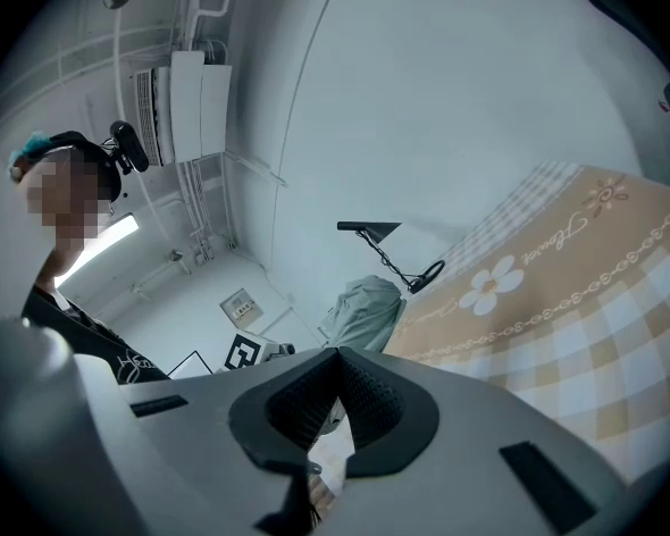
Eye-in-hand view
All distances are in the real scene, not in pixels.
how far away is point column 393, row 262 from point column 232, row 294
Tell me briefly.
They're about 2.41 m apart.
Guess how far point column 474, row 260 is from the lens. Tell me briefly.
0.47 m or so.
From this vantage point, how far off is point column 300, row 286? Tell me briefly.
The depth is 2.21 m.
